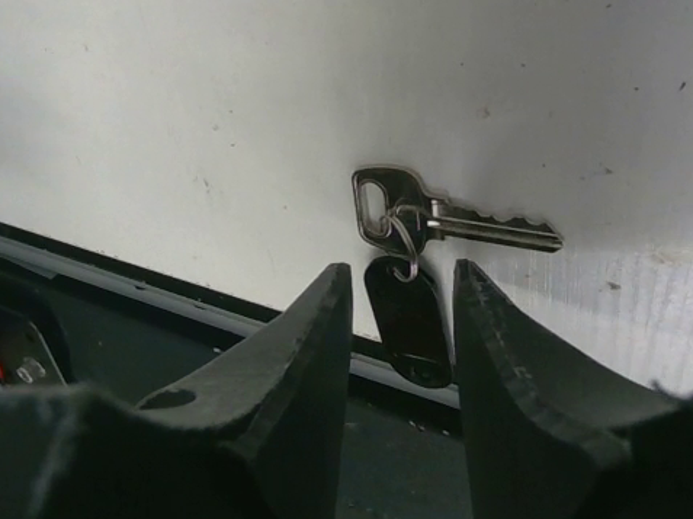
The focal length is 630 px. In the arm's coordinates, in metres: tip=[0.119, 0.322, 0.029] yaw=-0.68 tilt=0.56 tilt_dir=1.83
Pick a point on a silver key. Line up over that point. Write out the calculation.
Silver key: at (472, 224)
Going straight down, the gripper lands at: (421, 248)
Gap right in the image ≈ 0.012 m
Gap up in the image ≈ 0.010 m
Image right, in the arm's axes = (cos(yaw), sin(yaw)) = (cos(-0.68), sin(-0.68)) = (0.778, -0.629)
Image up, in the arm's axes = (-sin(yaw), cos(yaw)) = (0.629, 0.778)
Move = gap right · image right + gap up · image up = 0.012 · (0.778, -0.629) + 0.010 · (0.629, 0.778) = (0.016, 0.000) m
Goal = tip + move = (0.119, 0.322) + (0.016, 0.000) = (0.135, 0.322) m
Length of the move = √(0.016² + 0.000²) = 0.016 m
Already lined up (within 0.02 m)? 0.016 < 0.02, so yes
